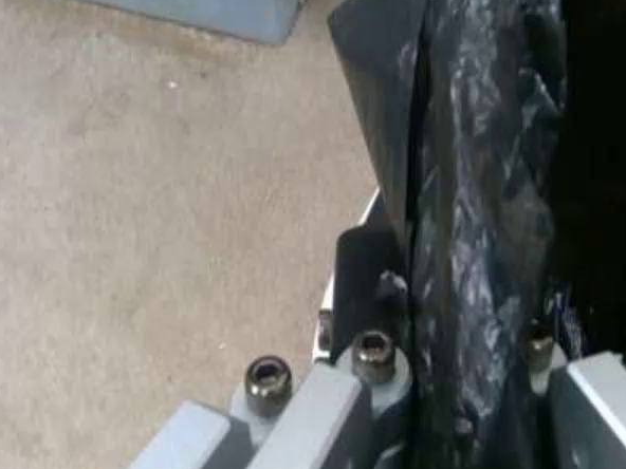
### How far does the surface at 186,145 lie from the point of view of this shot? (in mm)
484

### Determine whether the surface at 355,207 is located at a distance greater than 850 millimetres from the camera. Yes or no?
no

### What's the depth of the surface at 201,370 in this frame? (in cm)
40.4

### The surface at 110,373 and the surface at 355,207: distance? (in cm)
21.7

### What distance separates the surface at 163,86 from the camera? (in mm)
511

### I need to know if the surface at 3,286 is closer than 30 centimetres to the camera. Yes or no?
no

